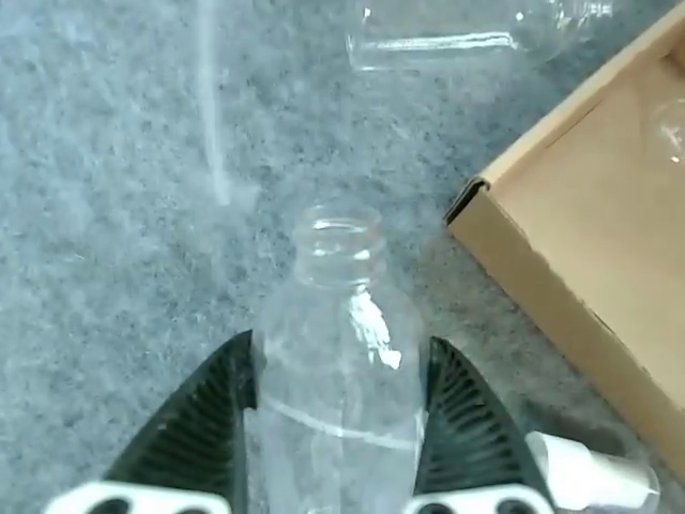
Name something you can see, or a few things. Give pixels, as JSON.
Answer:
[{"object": "clear uncapped bottle", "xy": [340, 311]}]

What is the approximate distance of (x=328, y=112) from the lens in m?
0.205

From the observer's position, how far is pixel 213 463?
3.32 inches

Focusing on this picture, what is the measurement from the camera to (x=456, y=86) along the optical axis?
216mm

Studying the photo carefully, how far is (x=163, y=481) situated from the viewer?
78mm

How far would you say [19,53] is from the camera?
0.197m

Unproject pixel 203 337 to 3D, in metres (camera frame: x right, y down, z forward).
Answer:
(-0.054, 0.029, 0.173)

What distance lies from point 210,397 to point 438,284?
0.363ft

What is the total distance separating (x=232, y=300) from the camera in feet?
0.584

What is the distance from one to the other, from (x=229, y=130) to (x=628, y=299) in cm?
17.5

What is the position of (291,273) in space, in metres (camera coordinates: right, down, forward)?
(-0.024, 0.006, 0.183)

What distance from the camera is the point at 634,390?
0.524 ft

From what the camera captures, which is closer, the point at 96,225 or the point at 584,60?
the point at 96,225

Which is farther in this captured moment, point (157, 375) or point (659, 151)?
point (659, 151)

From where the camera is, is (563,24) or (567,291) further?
(563,24)

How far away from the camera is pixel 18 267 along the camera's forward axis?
0.568 feet

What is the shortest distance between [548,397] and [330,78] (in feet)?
0.515

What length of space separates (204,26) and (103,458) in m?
0.175
